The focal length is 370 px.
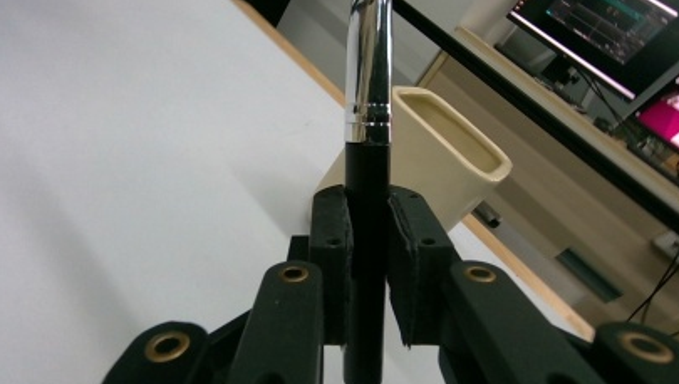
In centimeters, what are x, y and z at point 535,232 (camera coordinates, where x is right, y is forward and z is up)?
(71.4, 132.8, -14.7)

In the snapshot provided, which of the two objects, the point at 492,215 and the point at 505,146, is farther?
the point at 492,215

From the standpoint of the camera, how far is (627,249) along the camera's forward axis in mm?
1173

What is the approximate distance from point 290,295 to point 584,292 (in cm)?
152.4

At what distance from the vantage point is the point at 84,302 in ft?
0.47

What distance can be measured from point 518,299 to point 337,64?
5.483ft

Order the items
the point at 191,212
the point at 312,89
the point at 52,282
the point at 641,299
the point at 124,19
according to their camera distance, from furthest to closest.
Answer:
1. the point at 641,299
2. the point at 312,89
3. the point at 124,19
4. the point at 191,212
5. the point at 52,282

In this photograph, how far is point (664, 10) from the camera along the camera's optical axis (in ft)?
4.32

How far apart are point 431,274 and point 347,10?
1680mm

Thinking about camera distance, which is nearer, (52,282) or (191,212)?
(52,282)

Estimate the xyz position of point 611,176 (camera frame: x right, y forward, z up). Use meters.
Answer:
(0.668, 0.898, 0.037)

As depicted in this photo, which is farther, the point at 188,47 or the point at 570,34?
the point at 570,34

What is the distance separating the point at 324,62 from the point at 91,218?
5.282ft

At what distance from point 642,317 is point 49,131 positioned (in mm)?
1562

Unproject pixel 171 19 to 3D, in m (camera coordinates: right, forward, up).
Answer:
(-0.175, 0.378, 0.181)

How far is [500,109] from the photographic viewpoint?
1311 millimetres

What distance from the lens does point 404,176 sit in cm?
20.0

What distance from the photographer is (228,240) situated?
207 mm

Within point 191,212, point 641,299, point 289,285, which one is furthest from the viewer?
point 641,299

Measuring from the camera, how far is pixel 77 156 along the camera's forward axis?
0.19 meters

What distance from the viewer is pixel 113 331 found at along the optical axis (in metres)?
0.14

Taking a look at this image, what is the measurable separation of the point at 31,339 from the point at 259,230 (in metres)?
0.12

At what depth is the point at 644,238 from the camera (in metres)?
1.14
